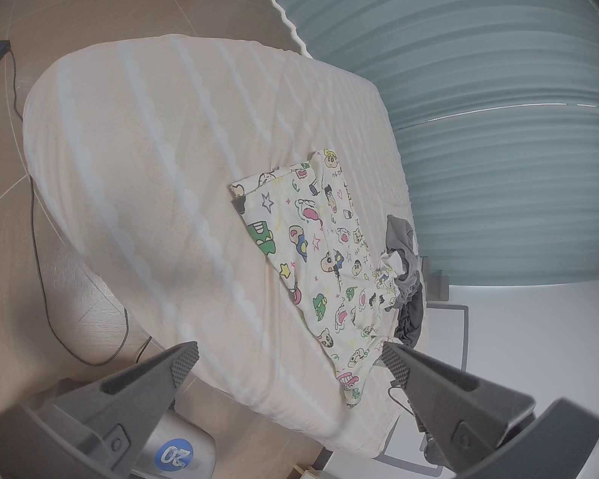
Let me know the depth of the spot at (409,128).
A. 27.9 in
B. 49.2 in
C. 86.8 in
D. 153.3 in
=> B
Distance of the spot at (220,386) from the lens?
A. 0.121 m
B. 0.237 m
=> B
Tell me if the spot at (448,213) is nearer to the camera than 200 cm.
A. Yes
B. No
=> A
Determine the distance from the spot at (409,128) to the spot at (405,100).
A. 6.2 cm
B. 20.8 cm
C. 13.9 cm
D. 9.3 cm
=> B
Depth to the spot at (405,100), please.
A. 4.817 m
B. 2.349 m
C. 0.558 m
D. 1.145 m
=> D
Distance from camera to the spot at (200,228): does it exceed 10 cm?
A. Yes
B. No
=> A
